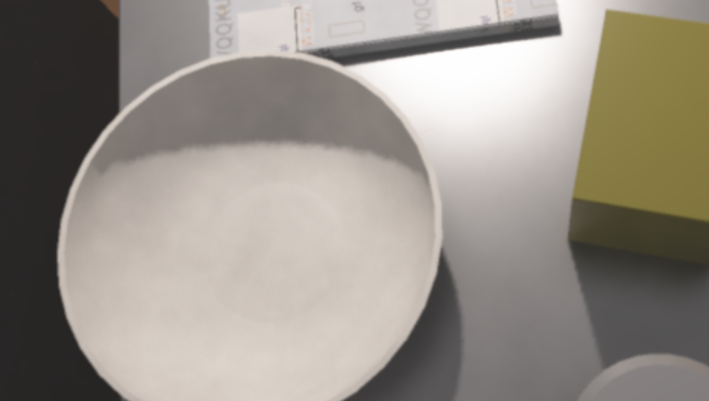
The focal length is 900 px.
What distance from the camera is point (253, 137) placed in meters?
0.467

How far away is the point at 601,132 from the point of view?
0.368 metres

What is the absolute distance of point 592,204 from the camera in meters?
0.362

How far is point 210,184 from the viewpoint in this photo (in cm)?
47.0

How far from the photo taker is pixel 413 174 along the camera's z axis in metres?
0.425

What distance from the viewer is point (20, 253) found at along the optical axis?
35.67 inches

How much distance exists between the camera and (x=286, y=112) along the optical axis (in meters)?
0.460

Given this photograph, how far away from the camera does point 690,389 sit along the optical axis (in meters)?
0.286

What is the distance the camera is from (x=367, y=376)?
0.383m
